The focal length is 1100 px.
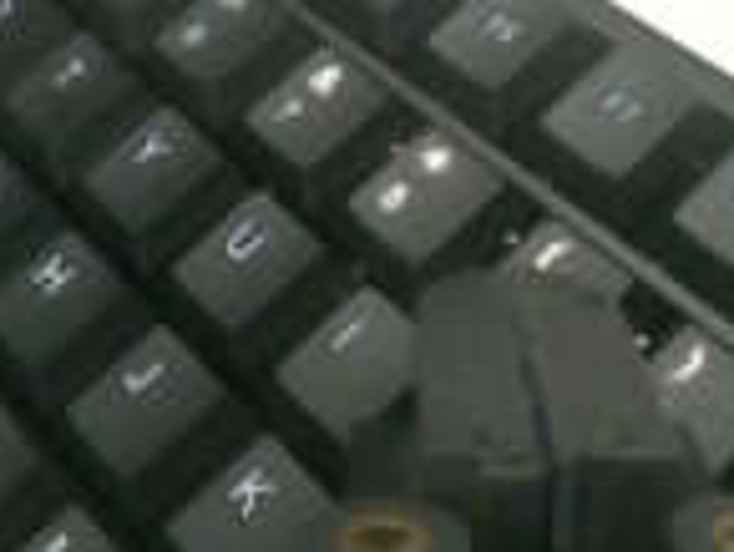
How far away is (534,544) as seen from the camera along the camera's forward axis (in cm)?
7.4

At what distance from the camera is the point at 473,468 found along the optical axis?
7.3cm

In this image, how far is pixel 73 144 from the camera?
0.140 metres

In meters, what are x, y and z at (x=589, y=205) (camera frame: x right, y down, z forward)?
(0.025, -0.008, 0.122)

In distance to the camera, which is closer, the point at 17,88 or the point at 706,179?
the point at 706,179

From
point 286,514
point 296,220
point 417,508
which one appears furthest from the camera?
point 296,220

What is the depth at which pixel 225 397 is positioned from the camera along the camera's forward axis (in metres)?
0.118

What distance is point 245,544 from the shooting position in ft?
0.358

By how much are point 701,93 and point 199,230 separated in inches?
2.38

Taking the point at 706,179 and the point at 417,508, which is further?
the point at 706,179

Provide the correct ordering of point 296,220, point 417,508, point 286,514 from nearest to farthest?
point 417,508 < point 286,514 < point 296,220

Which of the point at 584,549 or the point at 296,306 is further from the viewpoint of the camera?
the point at 296,306

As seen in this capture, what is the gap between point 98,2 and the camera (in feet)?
0.493

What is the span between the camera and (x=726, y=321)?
0.113 meters

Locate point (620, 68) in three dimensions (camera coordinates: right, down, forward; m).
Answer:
(0.029, -0.024, 0.125)

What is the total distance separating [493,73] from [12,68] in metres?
0.066

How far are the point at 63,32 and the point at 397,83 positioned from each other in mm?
48

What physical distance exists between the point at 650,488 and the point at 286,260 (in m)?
0.059

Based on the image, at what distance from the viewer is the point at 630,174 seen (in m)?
0.119

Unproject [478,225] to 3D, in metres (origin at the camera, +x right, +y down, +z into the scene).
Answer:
(0.012, -0.006, 0.121)

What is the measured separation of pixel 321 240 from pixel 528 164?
2.6 cm

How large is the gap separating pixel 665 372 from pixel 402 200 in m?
0.035

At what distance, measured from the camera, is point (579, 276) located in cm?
11.6
